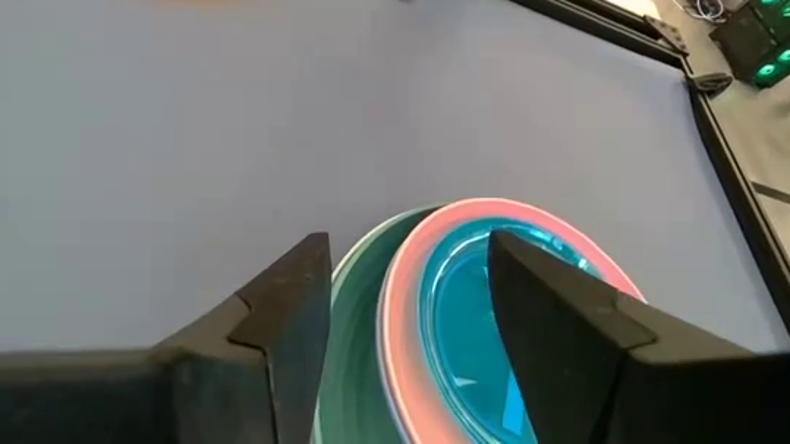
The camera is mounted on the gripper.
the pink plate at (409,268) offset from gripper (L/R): Right 15 mm
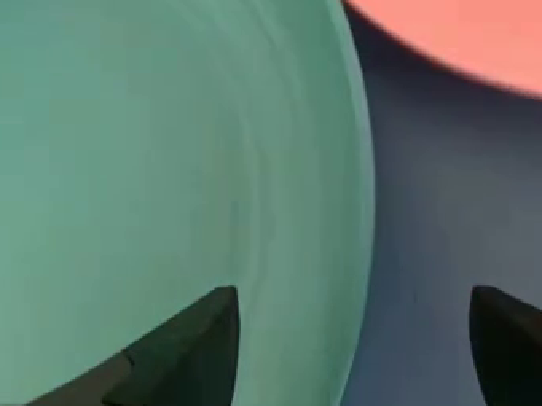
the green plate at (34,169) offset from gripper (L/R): Left 89 mm
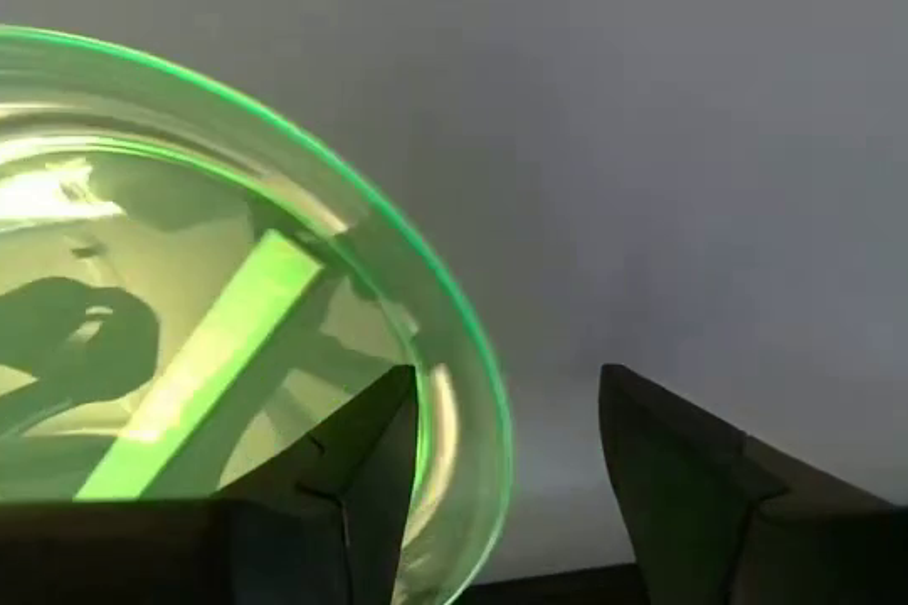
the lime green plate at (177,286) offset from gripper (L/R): Left 70 mm
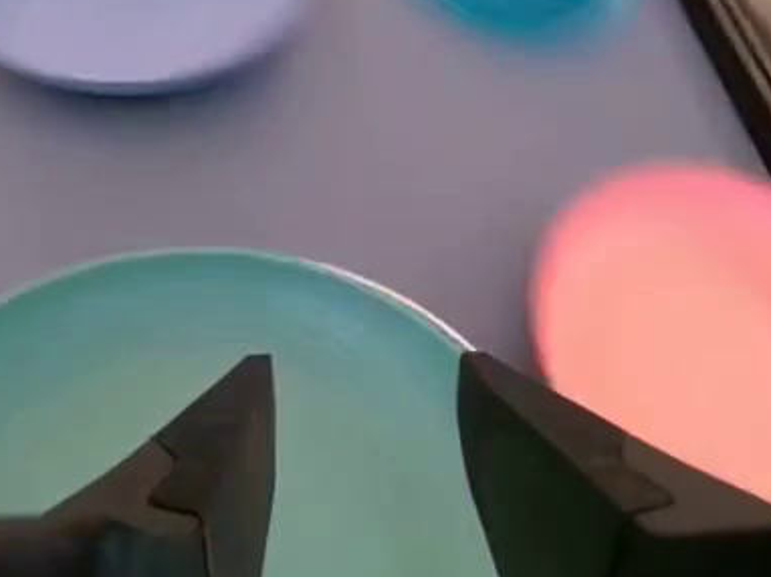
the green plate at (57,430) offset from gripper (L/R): Left 93 mm
